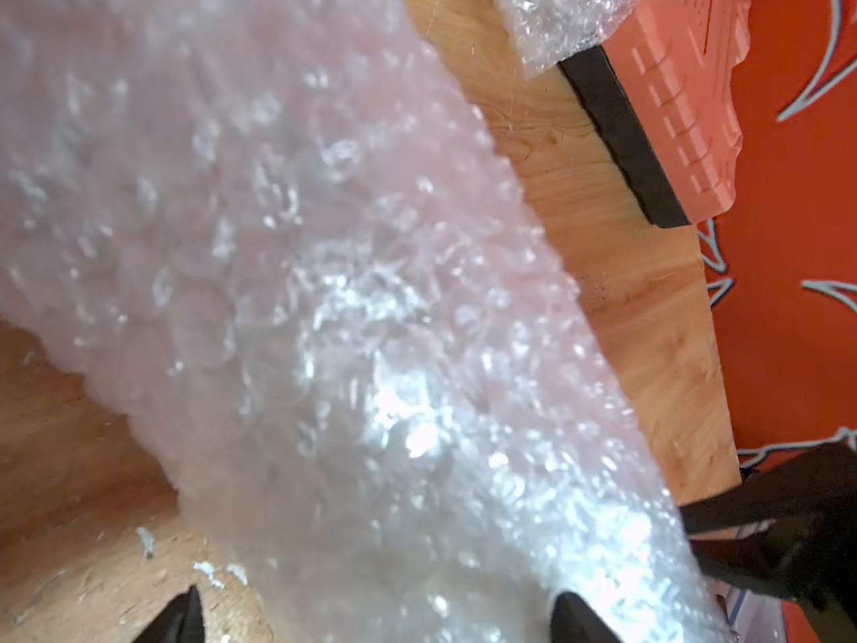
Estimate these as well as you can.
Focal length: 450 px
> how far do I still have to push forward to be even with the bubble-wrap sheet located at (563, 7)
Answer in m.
The approach depth from the fingertips to the bubble-wrap sheet located at (563, 7) is about 0.203 m.
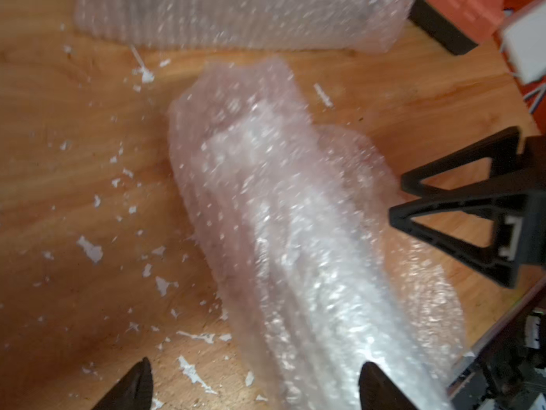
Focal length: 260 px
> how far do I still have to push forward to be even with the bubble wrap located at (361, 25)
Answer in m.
The approach depth from the fingertips to the bubble wrap located at (361, 25) is about 0.223 m.
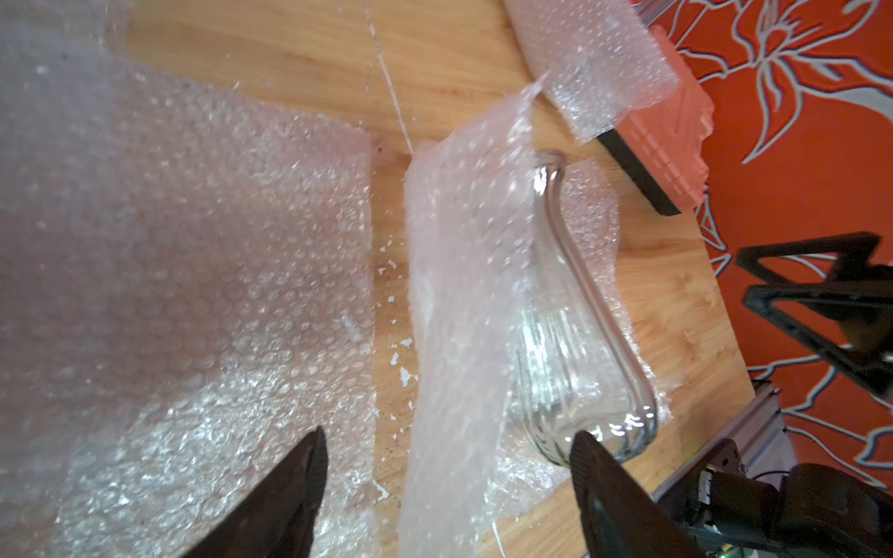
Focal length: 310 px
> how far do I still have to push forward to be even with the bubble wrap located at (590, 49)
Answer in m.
The approach depth from the fingertips to the bubble wrap located at (590, 49) is about 0.335 m.
